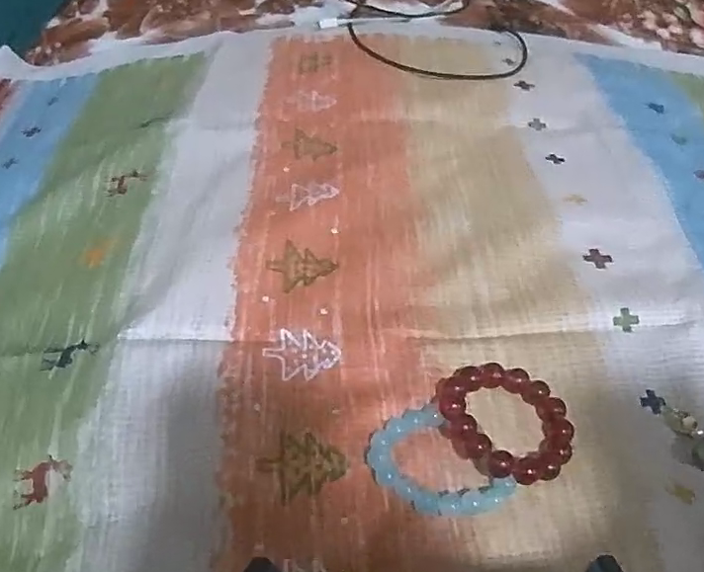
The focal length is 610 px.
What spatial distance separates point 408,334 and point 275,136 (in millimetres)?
217

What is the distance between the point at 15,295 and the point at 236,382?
0.596ft

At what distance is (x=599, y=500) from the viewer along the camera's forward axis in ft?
0.85

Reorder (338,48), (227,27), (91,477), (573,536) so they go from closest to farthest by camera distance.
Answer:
(573,536) < (91,477) < (338,48) < (227,27)

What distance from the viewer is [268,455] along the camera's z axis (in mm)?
276

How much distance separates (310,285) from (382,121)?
7.45 inches

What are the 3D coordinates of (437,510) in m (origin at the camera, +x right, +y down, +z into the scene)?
(0.038, 0.100, 0.256)

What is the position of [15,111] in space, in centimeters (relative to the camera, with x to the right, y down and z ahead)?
(-34.9, -19.8, 54.8)

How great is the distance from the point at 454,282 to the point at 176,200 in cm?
20.1

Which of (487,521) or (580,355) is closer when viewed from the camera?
(487,521)

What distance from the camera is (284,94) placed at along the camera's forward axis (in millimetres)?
512

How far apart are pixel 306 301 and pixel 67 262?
0.17 m

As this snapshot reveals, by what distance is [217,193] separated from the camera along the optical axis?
1.369 ft

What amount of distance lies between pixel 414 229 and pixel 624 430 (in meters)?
0.18

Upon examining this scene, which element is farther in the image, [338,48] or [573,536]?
[338,48]

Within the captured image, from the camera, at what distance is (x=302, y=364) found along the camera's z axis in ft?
1.03

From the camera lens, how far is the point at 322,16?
0.64 meters

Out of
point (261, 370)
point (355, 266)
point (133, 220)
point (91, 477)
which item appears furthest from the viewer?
point (133, 220)

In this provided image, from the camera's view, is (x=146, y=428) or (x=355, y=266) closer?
(x=146, y=428)

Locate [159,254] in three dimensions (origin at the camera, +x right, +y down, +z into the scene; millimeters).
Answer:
(-123, -24, 377)

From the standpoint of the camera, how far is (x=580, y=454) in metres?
0.28

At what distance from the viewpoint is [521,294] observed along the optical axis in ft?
1.15

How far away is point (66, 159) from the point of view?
1.542ft
